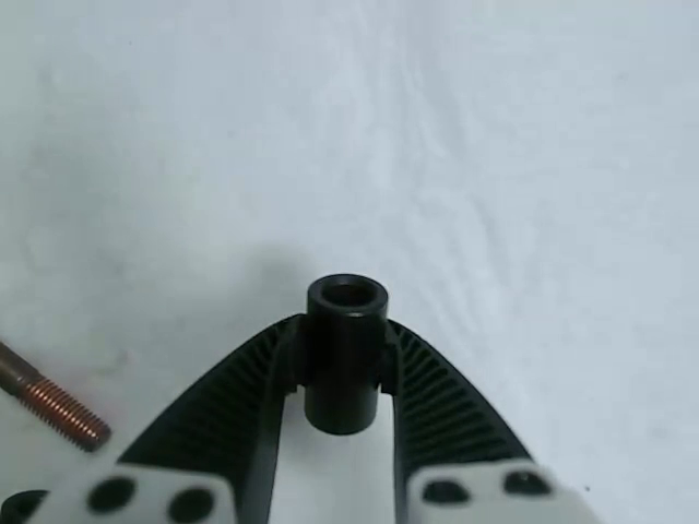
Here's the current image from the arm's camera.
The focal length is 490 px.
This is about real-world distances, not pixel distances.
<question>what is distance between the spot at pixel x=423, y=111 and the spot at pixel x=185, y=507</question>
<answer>12.4 centimeters</answer>
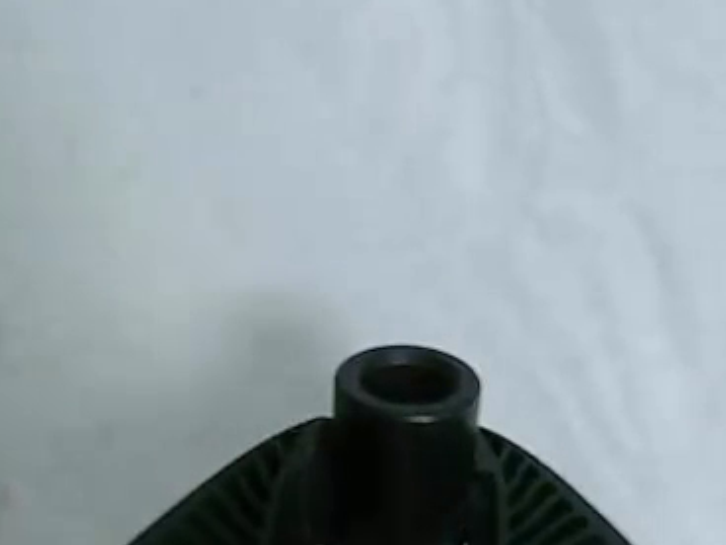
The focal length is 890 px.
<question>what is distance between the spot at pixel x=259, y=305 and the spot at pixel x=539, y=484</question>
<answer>6.2 centimeters</answer>
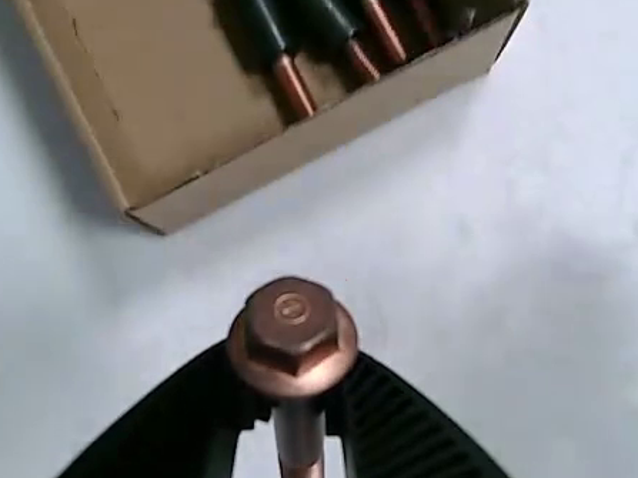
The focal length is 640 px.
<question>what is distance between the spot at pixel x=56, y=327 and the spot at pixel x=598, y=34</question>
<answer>26.2 centimeters</answer>
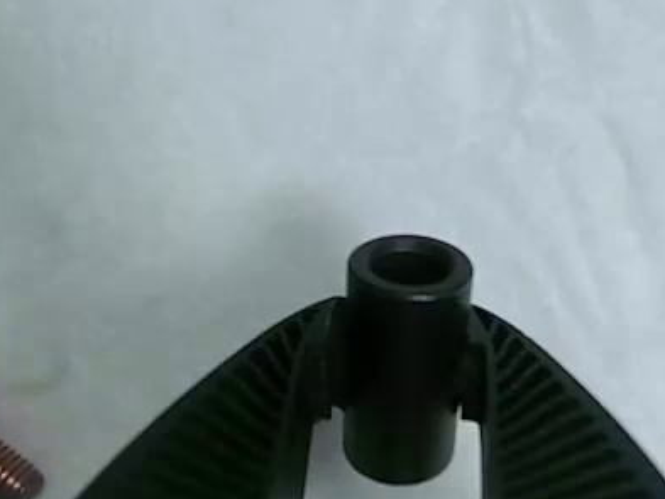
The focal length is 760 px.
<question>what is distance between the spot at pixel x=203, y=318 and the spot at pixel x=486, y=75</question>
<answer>7.5 centimeters</answer>
